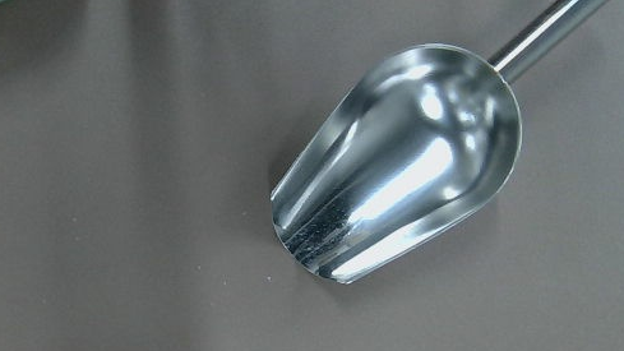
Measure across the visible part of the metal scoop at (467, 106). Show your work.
Physical size ≈ 8.3 cm
Edges: (406, 50), (518, 153)
Apparent size = sqrt((518 - 406)^2 + (153 - 50)^2) = 152 px
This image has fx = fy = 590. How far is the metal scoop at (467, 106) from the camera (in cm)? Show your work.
Distance from the camera = focal length * physical size / apparent size = 590 * 8.3 / 152 = 32.2 cm
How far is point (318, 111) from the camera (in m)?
0.362
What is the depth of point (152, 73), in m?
0.365
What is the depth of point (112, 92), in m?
0.366
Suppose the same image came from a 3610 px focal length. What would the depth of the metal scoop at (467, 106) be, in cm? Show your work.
Distance from the camera = focal length * physical size / apparent size = 3610 * 8.3 / 152 = 197.1 cm
